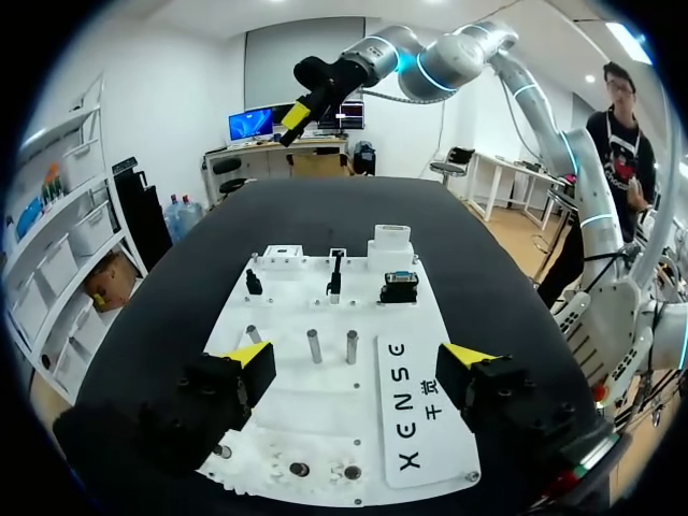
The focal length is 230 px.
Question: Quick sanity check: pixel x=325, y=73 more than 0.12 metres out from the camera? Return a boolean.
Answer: true

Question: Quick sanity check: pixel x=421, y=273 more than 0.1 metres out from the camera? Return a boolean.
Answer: true

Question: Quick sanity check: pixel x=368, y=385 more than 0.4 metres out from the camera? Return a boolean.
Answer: false

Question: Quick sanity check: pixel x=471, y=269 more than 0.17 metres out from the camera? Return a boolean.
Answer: true

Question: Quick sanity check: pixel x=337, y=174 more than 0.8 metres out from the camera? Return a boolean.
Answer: true

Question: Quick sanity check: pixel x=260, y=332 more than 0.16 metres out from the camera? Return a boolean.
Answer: true

